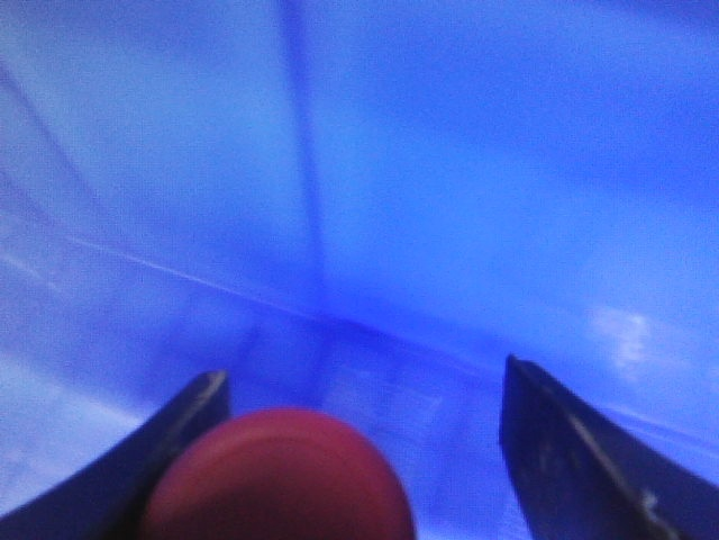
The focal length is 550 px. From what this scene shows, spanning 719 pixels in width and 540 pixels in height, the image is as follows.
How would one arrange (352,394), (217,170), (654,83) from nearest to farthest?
(654,83) → (217,170) → (352,394)

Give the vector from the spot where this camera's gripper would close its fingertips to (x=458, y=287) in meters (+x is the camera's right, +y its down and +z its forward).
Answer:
(0.019, -0.025, 0.003)

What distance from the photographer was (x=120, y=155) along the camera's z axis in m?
0.122

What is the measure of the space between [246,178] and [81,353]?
88 mm

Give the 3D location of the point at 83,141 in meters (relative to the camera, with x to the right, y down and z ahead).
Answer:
(-0.060, -0.025, 0.123)

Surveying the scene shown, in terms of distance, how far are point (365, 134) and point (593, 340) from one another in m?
0.068

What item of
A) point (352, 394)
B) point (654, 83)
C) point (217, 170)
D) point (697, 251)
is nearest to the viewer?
point (654, 83)

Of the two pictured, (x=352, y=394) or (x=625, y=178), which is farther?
(x=352, y=394)

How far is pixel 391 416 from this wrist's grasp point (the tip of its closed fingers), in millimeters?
43

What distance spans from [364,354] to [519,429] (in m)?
0.063

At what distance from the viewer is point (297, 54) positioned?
0.080 metres

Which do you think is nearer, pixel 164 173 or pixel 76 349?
pixel 164 173

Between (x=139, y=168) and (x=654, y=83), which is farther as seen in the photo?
(x=139, y=168)

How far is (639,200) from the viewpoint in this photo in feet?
0.266

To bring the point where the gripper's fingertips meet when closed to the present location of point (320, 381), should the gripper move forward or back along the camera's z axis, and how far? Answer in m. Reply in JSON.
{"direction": "forward", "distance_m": 0.043}

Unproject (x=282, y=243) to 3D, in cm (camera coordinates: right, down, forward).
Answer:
(-1.7, -0.3, 13.1)

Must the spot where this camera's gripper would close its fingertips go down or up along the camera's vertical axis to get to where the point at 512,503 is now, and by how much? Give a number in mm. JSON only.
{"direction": "down", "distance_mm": 33}

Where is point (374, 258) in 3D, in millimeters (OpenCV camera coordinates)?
(4, 0, 121)

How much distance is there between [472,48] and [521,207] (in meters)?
0.031

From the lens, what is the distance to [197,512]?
75 millimetres

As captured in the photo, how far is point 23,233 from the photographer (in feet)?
0.578

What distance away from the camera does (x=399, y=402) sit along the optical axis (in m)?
0.158

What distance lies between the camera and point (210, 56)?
0.283 ft

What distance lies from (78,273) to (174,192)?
65mm

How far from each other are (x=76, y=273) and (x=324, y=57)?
0.128m

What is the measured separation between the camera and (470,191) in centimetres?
9.2

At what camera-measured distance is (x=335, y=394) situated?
0.159 metres
